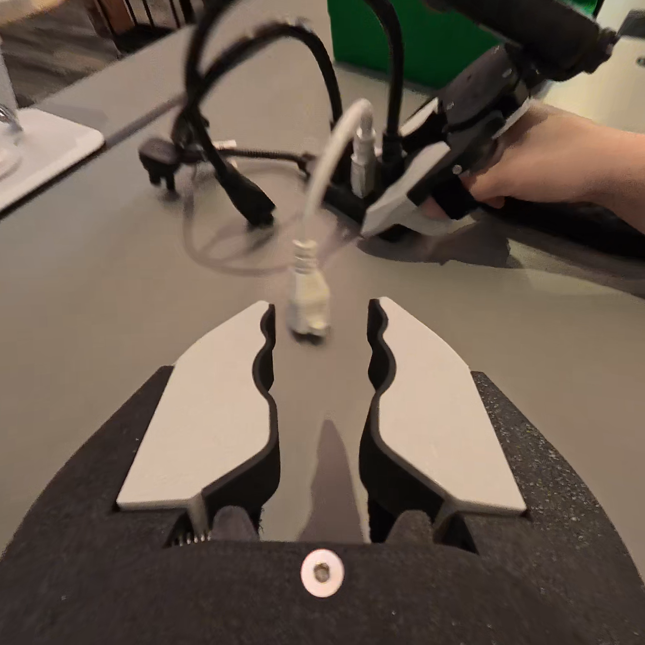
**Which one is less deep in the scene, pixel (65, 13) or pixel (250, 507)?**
pixel (250, 507)

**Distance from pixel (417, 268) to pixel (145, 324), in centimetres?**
22.4

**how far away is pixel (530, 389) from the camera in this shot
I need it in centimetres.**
23.4

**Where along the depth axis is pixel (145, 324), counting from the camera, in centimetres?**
27.4

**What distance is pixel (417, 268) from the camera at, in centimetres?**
29.6

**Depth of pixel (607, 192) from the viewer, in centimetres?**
23.3

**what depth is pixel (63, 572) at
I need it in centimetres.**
5.2

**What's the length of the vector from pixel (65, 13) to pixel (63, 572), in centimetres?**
408.4

